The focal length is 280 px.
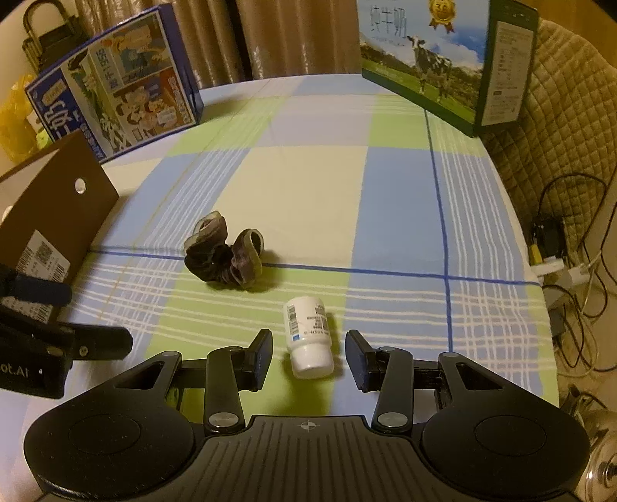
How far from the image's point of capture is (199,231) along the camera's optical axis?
7.89 inches

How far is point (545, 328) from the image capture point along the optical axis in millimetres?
164

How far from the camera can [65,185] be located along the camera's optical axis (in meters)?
0.232

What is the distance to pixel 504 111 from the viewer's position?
0.937 feet

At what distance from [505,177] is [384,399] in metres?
0.614

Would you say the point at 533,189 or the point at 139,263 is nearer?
the point at 139,263

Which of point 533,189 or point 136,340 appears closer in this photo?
point 136,340

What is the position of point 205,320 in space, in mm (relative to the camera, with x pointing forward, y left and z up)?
(209, 78, -42)

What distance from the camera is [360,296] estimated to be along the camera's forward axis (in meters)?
0.206

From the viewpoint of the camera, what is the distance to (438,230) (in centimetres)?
23.1

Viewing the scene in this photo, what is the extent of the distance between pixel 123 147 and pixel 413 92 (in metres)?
0.489

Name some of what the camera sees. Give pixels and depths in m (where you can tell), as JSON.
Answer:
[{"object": "small white bottle", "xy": [308, 338], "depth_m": 0.165}, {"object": "cow-print milk carton", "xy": [443, 58], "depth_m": 0.270}, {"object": "blue cartoon carton", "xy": [115, 89], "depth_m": 0.314}, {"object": "brown cardboard box", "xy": [58, 201]}, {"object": "dark purple scrunchie", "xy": [226, 256], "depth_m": 0.206}]

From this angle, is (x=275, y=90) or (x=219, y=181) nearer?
(x=219, y=181)

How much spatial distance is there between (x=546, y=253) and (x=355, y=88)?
21.90 inches

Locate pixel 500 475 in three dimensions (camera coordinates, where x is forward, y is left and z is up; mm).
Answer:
(34, -36, -39)

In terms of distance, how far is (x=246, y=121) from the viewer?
15.52 inches

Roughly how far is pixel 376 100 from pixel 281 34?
1128 mm

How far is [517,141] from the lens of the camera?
0.409 metres
